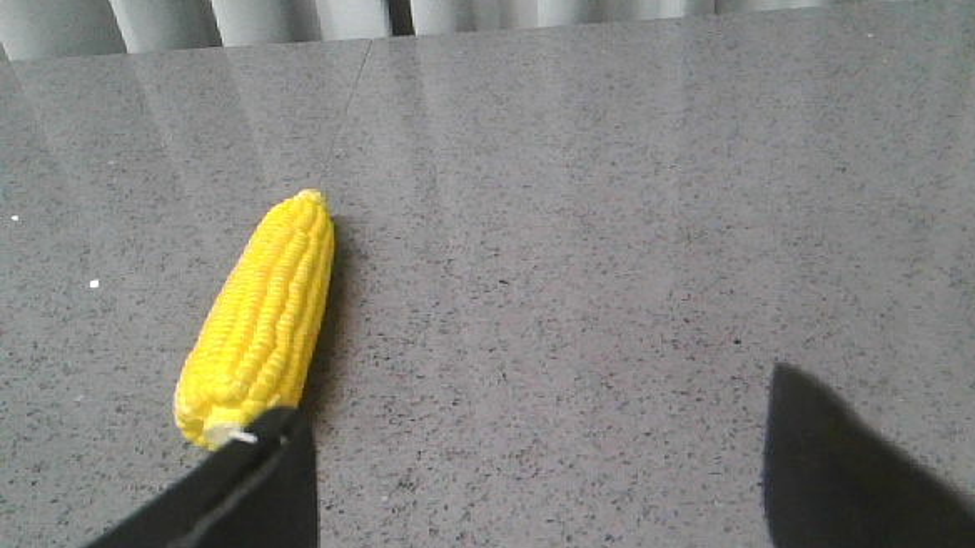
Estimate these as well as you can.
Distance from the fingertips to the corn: 0.252 m.
